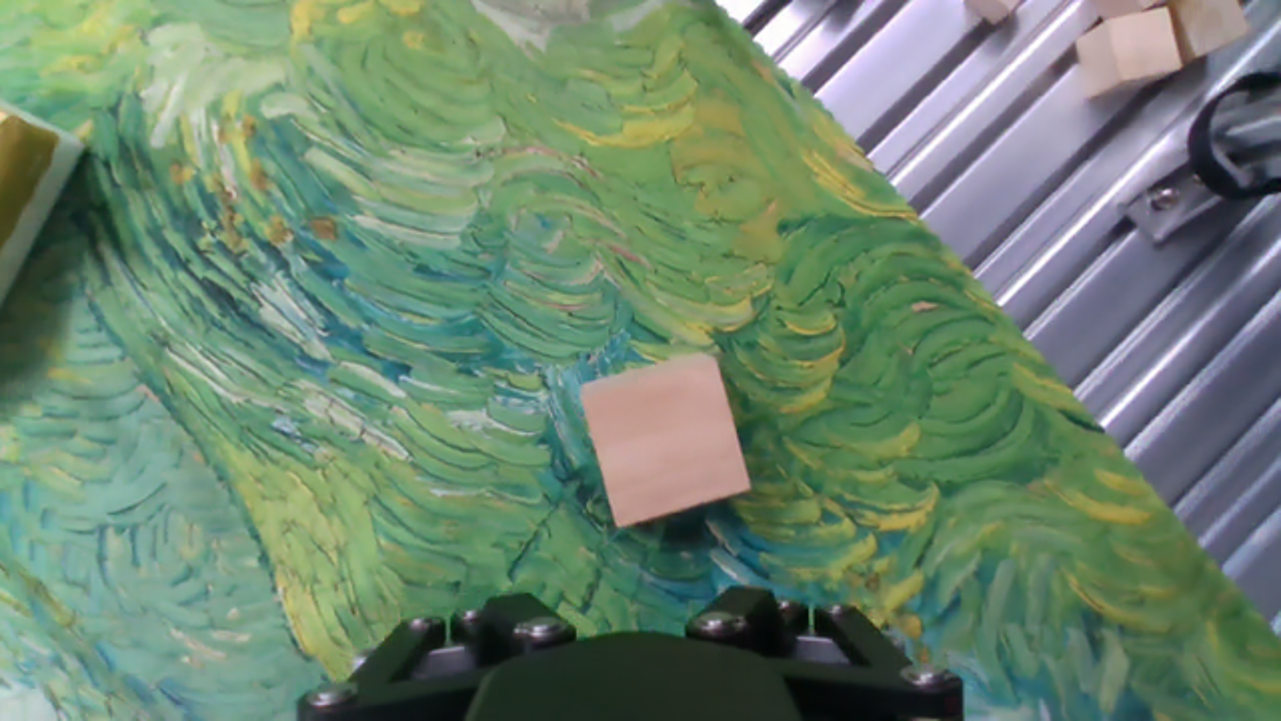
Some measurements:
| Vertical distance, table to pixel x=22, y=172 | 3.8 centimetres |
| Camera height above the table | 43.9 centimetres |
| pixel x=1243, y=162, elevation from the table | 4.0 centimetres |
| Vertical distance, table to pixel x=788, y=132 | 0.0 centimetres |
